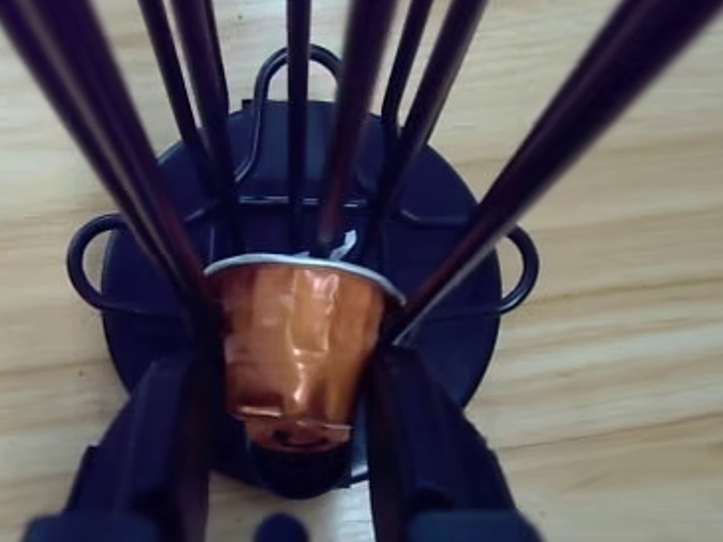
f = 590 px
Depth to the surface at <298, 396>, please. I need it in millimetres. Somewhere near 97 mm.
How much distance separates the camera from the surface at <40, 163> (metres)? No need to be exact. The camera is 0.17 m from the surface at <40, 163>.
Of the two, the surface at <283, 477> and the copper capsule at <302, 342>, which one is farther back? The farther one is the surface at <283, 477>.
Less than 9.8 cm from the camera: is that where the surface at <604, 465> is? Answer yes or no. No
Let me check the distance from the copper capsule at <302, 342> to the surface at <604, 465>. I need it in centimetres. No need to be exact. approx 11 cm
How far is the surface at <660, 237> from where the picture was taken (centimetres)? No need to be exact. Depth: 19 cm.
